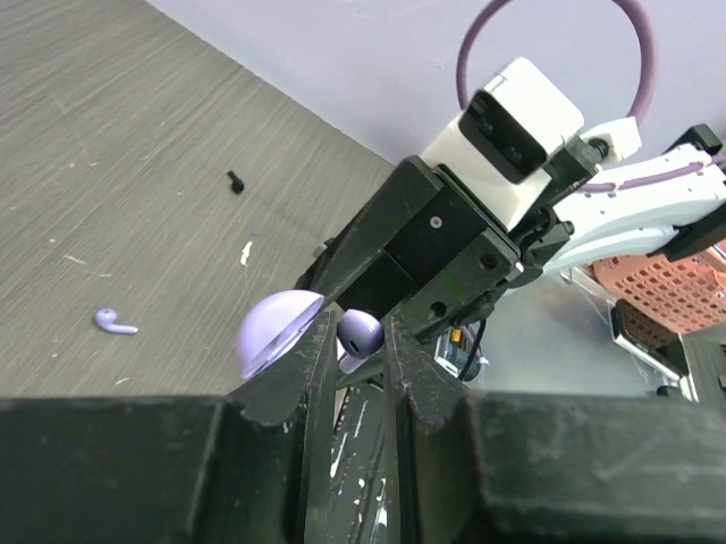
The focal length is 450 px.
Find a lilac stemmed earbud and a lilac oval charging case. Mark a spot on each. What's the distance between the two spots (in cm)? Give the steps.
Lilac stemmed earbud: pixel (107, 317), depth ≈ 35.1 cm
Lilac oval charging case: pixel (278, 320), depth ≈ 17.4 cm
Gap across the image ≈ 17.2 cm
Depth gap = 35.1 − 17.4 = 17.7 cm
Straight-line distance = √(gap across the image² + depth gap²) = √(17.2² + 17.7²) = 24.7 cm
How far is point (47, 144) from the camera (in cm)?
41.4
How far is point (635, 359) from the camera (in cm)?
71.6
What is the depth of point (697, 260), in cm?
68.8
